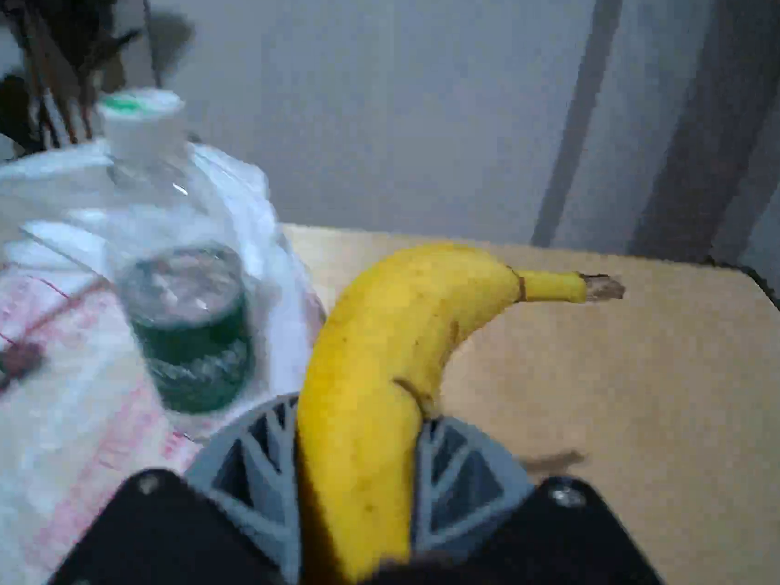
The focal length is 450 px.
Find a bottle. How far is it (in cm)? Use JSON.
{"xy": [173, 259], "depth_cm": 17.9}
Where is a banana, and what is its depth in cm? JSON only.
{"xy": [386, 342], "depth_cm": 10.6}
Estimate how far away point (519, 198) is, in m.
1.41
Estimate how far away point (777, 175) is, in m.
1.26
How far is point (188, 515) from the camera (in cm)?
6.8
